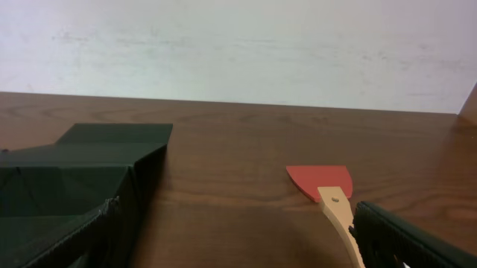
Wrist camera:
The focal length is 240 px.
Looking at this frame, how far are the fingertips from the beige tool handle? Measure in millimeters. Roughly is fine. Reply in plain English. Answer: The distance from the fingertips to the beige tool handle is 256 mm.
